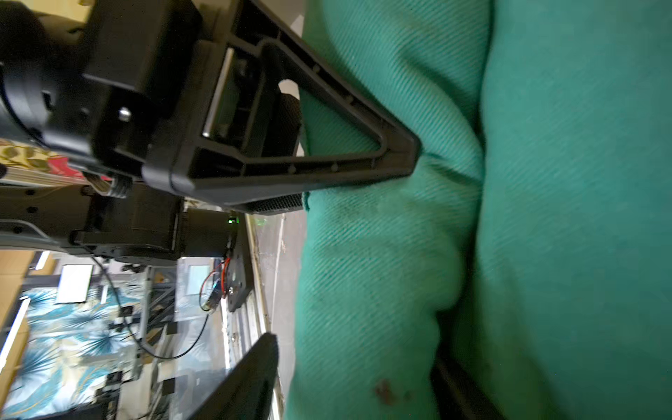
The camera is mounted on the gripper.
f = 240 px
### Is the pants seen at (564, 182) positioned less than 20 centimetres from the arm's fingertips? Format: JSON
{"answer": true}

